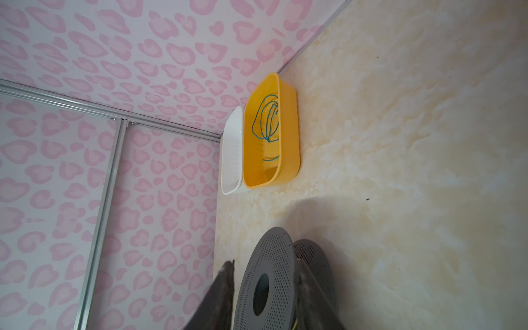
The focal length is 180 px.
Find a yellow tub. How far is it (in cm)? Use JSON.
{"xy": [263, 172], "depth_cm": 50.2}
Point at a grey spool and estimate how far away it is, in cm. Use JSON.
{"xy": [264, 308], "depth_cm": 26.0}
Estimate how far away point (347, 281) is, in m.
0.278
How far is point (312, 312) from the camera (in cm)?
6.3
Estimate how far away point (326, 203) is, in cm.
32.9
